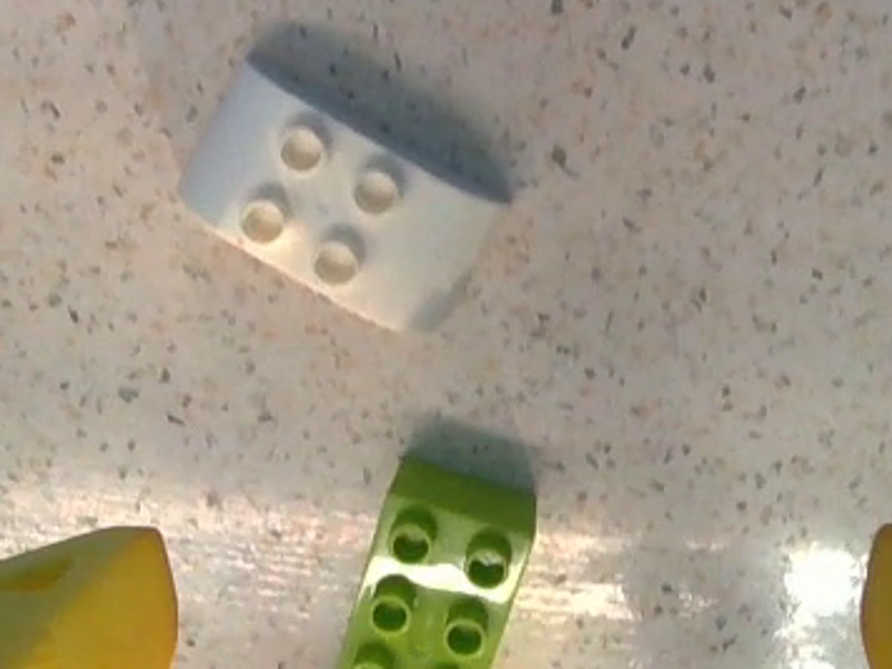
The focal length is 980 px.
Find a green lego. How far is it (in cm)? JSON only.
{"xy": [452, 542], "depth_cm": 19.9}
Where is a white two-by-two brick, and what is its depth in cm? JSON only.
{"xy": [334, 209], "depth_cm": 19.0}
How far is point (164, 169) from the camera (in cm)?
21.2
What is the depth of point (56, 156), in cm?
21.3
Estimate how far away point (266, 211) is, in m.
0.19
